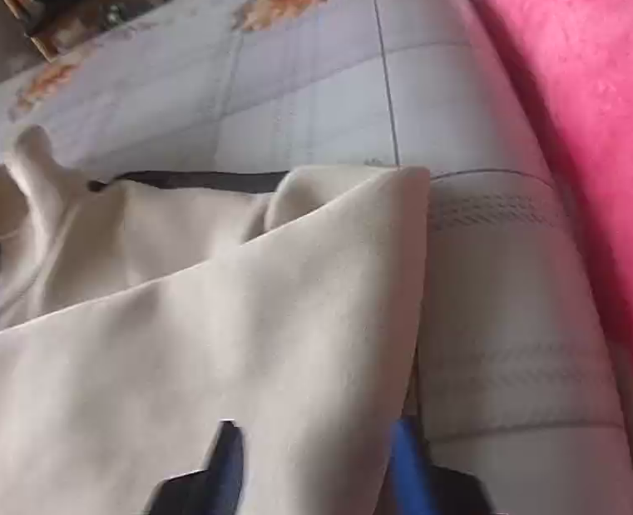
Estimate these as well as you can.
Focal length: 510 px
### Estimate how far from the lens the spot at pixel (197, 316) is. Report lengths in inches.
6.8 inches

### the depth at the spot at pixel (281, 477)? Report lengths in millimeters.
132 millimeters

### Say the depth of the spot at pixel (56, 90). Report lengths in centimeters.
43.0 centimeters

